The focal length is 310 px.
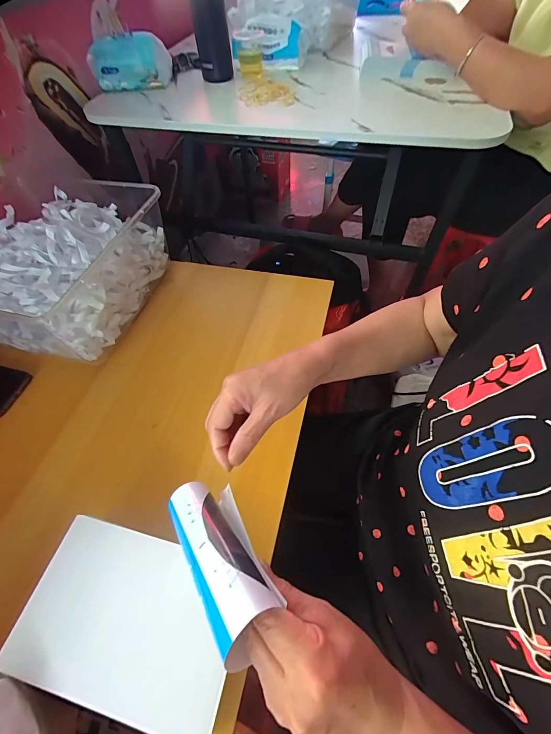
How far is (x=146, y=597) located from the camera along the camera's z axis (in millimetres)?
304

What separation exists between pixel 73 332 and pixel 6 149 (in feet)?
1.215

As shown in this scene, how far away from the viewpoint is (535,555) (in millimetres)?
172

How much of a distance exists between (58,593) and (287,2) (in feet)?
3.630

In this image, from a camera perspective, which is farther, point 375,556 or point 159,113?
point 159,113

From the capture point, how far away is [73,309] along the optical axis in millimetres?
444

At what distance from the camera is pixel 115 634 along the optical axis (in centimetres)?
28.2

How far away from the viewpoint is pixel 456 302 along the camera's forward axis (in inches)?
11.74

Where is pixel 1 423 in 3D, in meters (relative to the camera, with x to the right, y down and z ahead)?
(-0.381, 0.079, 0.428)

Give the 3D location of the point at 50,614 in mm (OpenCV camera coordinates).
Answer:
(-206, 227, 281)

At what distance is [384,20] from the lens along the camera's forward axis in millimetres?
1007

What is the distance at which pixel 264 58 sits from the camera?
65.5 cm

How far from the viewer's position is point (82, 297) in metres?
0.432

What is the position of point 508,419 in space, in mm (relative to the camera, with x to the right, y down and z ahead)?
(147, 33, 194)

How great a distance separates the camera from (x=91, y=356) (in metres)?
0.450

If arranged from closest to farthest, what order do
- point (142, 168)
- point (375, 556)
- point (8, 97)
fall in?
1. point (375, 556)
2. point (8, 97)
3. point (142, 168)

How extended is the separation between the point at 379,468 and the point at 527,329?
0.246m

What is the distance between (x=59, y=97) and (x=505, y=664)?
3.171ft

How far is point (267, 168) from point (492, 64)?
1.229 metres

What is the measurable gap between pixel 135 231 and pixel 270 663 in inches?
23.86

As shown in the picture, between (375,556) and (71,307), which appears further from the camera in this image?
(71,307)

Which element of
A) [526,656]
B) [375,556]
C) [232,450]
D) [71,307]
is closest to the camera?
[526,656]

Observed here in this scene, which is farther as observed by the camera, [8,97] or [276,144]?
[276,144]
